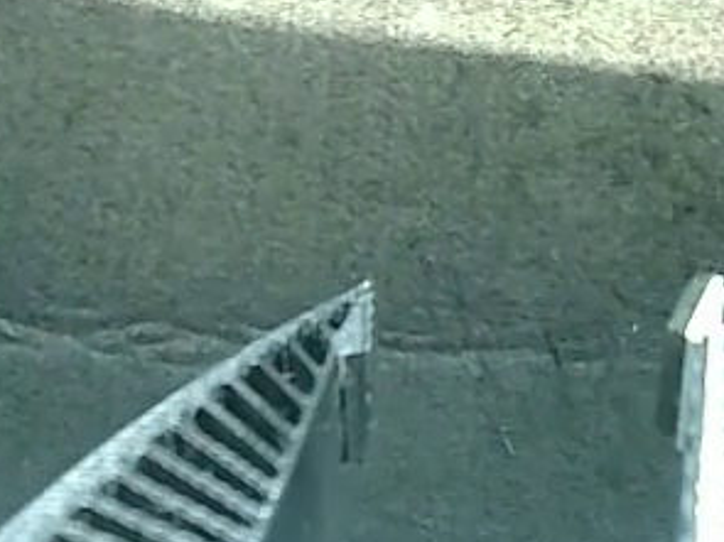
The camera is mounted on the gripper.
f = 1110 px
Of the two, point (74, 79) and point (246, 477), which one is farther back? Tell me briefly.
Point (74, 79) is further away.
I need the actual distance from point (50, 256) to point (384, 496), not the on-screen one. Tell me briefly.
That's roughly 114 millimeters.
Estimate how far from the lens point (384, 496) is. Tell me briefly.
318 millimeters, roughly.
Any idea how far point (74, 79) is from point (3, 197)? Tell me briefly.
Around 38 millimeters, point to point.
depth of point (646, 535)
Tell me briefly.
About 318 millimeters.
